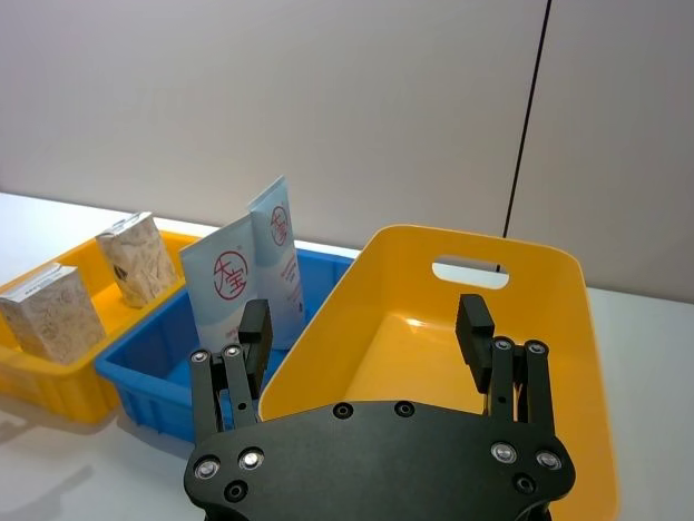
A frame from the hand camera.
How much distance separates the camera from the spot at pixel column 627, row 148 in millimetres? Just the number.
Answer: 524
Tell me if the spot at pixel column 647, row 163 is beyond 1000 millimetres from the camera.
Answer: No.
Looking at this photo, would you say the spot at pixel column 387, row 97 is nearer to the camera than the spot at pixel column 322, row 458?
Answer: No.
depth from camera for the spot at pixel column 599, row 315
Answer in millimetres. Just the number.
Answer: 547
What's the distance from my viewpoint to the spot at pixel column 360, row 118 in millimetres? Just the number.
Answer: 598
